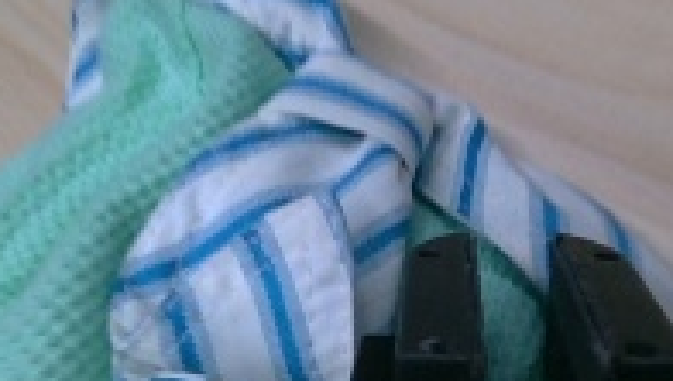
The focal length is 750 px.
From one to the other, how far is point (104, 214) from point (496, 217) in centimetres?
6.0

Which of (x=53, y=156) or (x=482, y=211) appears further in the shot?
(x=53, y=156)

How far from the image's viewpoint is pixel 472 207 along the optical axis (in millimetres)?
119

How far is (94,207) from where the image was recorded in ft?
0.402

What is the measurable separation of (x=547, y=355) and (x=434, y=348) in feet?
0.085

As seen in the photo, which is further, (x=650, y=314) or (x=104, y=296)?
(x=104, y=296)

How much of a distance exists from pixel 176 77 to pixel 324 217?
0.223 feet

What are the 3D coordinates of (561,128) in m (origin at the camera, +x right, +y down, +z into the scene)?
(0.046, -0.012, 0.147)

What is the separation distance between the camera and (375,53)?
0.553 ft

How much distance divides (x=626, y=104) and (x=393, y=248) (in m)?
0.069

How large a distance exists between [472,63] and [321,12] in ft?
0.111

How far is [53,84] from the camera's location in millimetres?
187

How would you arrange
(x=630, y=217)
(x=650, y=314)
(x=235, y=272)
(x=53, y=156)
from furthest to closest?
(x=53, y=156) > (x=630, y=217) > (x=235, y=272) > (x=650, y=314)

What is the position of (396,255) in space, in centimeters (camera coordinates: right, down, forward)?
(0.9, 0.9, 10.6)

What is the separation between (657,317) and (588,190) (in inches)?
2.61

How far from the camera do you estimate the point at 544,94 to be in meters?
0.152

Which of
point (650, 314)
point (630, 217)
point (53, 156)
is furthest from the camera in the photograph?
point (53, 156)

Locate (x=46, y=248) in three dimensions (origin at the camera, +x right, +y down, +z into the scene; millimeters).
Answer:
(-50, 10, 137)

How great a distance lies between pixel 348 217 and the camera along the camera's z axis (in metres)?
0.105

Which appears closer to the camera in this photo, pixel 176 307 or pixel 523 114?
pixel 176 307

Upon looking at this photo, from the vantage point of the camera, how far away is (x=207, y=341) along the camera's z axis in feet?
0.316

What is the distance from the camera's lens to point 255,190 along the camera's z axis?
4.23 inches

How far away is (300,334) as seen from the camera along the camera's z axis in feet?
0.304
